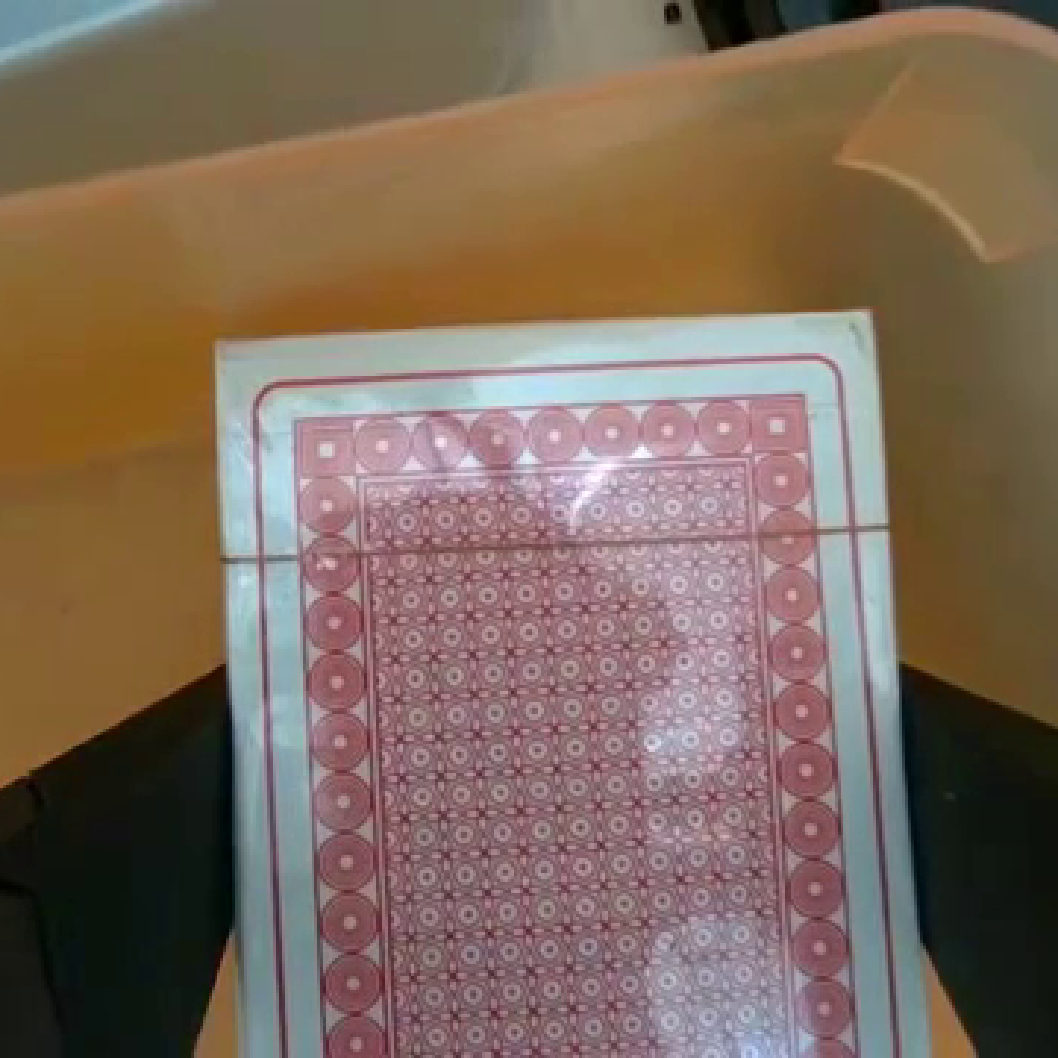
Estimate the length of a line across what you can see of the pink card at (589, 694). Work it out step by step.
Real span ≈ 6.3 cm
Opposite edges: (235, 708), (893, 683)
Apparent span = sqrt((893 - 235)^2 + (708 - 683)^2) = 658 px
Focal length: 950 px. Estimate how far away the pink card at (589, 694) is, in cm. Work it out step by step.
Depth = focal length * real span / apparent span = 950 * 6.3 / 658 = 9.1 cm
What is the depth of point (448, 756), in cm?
8.9
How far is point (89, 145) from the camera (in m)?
0.09
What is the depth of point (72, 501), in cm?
12.7
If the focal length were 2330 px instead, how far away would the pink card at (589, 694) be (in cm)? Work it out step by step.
Depth = focal length * real span / apparent span = 2330 * 6.3 / 658 = 22.3 cm
